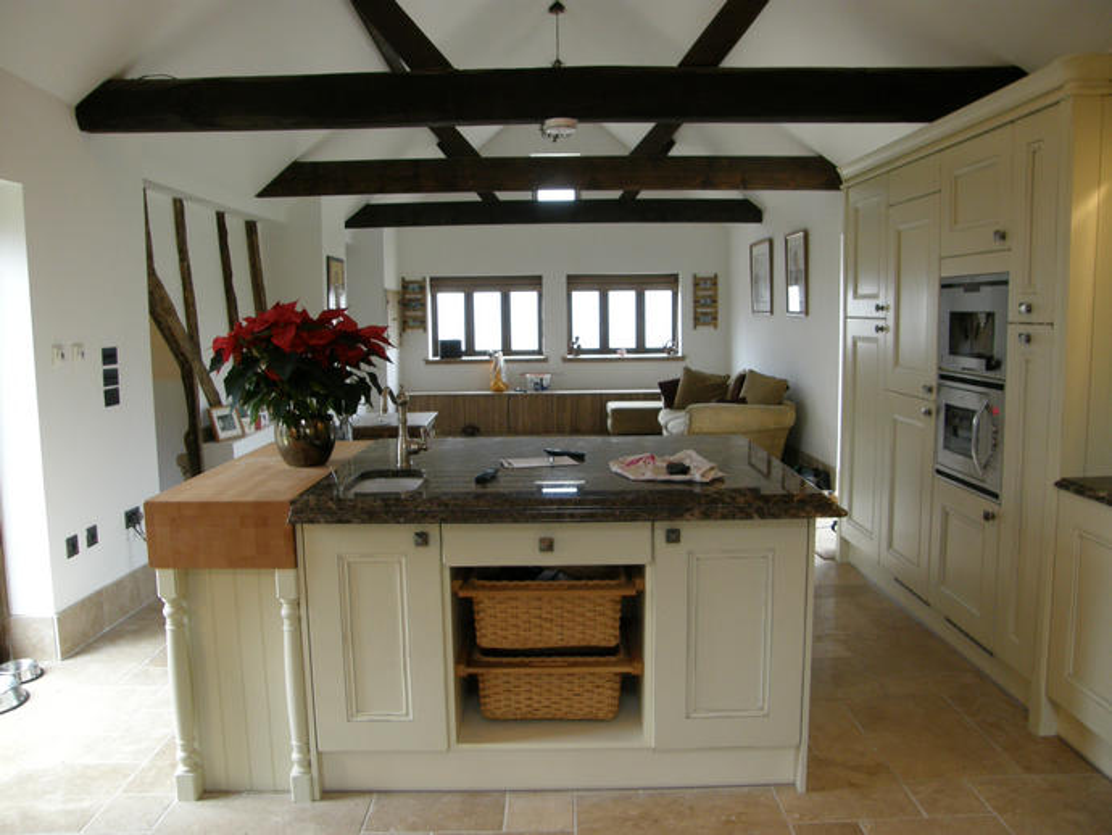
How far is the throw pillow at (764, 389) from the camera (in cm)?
699.6
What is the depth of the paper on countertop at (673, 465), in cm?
245.3
